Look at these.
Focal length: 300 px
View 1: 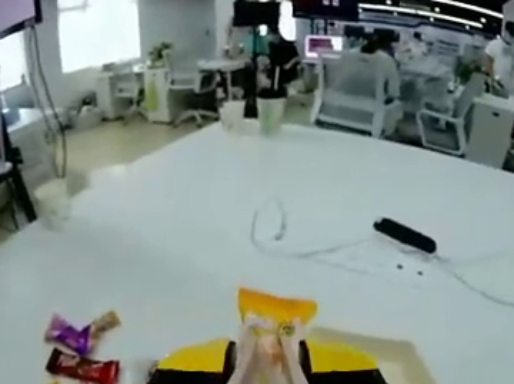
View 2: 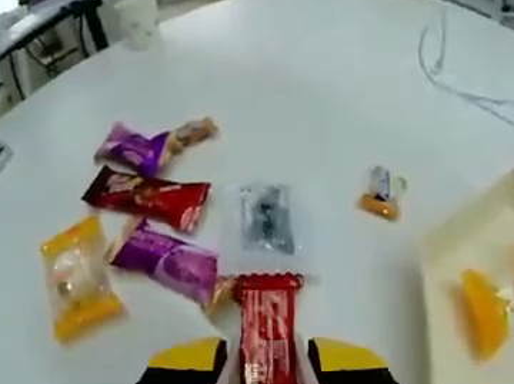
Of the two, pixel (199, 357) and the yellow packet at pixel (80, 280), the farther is the yellow packet at pixel (80, 280).
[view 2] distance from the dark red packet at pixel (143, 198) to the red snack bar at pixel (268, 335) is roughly 12 centimetres
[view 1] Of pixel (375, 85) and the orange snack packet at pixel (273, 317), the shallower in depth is the orange snack packet at pixel (273, 317).
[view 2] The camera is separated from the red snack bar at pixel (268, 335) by 12 centimetres.
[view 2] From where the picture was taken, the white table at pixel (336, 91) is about 28 centimetres away.
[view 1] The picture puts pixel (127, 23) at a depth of 432 centimetres.
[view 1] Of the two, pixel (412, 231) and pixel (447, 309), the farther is pixel (412, 231).
